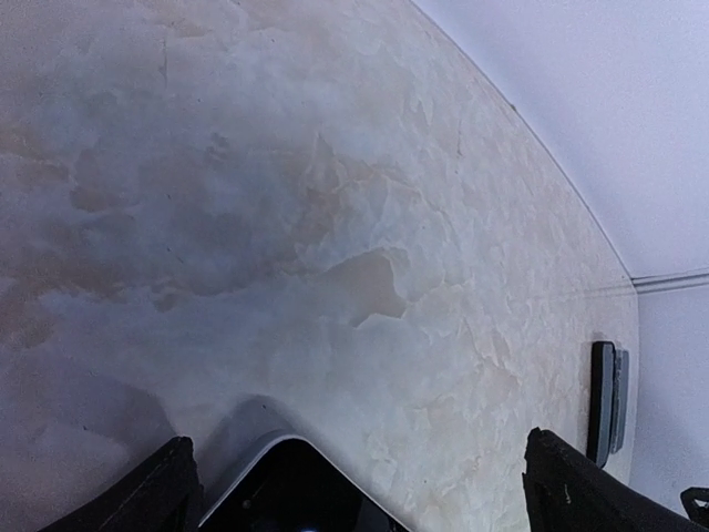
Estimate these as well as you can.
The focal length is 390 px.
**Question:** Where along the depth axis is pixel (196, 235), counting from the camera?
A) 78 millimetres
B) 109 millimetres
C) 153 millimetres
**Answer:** B)

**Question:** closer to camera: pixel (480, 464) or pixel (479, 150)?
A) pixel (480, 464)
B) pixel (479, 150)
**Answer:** A)

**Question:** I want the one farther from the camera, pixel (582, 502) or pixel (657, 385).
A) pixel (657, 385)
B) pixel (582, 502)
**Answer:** A)

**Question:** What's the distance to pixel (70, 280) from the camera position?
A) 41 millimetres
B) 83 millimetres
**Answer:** B)

